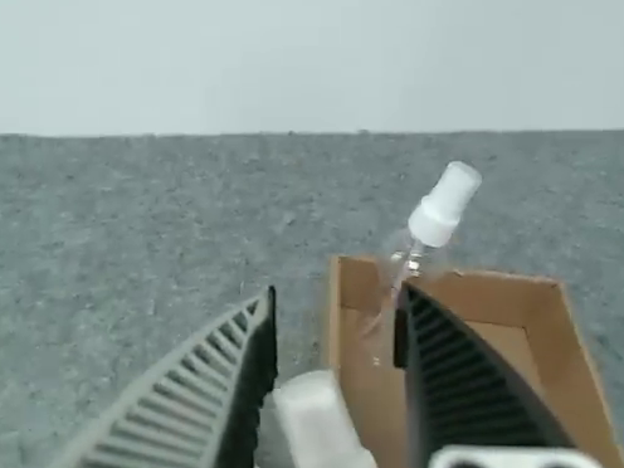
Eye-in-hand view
How far off is point (205,128) from whoever took this picture? Give it in mm. A rough figure will do. Tell me briefly. Answer: Looking through the camera, point (205,128) is about 482mm away.
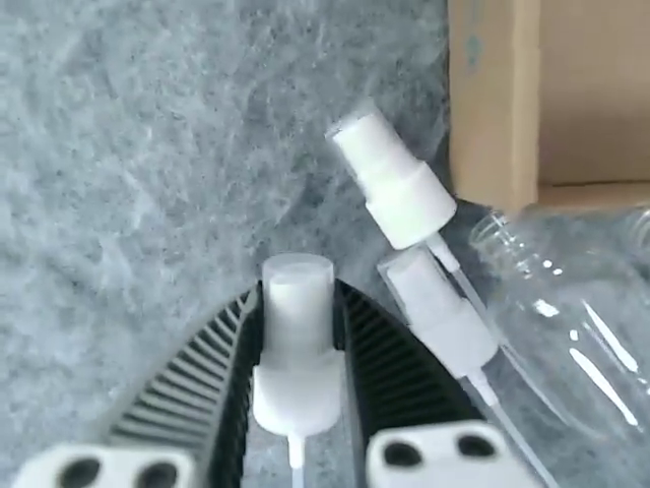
How far off is point (639,368) from whoever took this picture? Give it in mm. A rough figure will do. Tell me briefly. Answer: Looking through the camera, point (639,368) is about 153mm away.
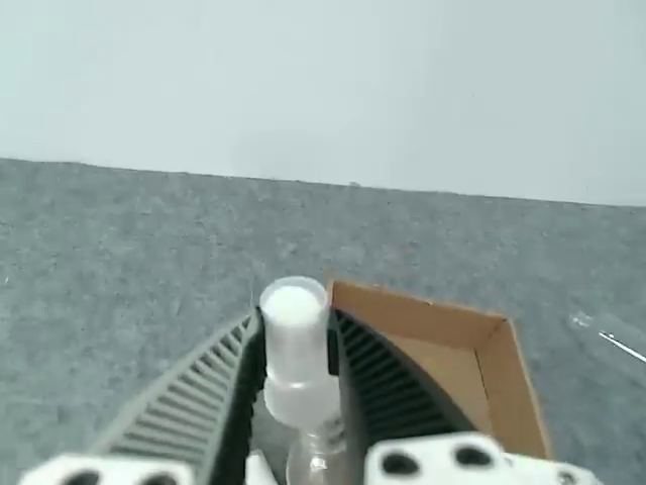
How far off is point (166,344) from whoever took this picture? Give it in mm. A rough figure will do. Tell me briefly. Answer: Looking through the camera, point (166,344) is about 360mm away.
